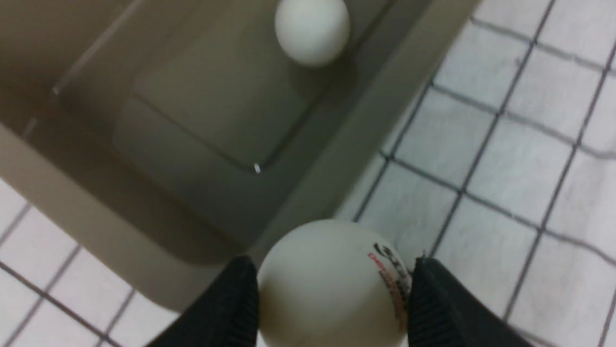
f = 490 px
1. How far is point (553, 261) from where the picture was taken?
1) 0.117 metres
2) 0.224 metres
2
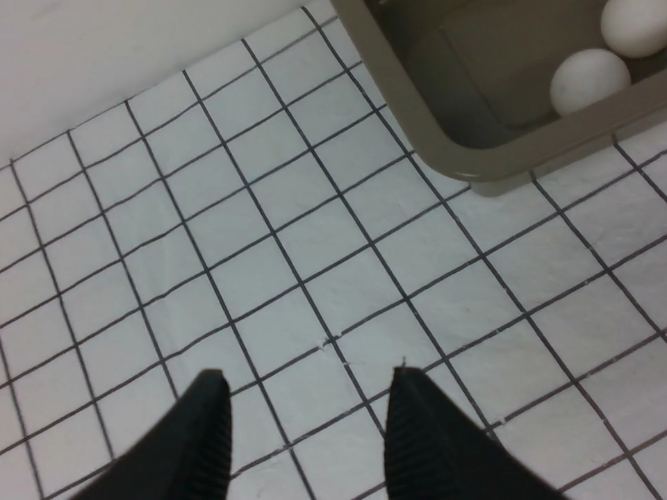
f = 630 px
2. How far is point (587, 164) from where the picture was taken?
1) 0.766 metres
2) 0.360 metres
2
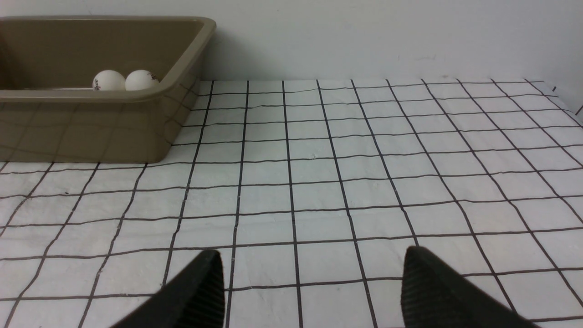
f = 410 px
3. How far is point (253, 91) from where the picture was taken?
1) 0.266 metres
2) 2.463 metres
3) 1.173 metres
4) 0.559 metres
4
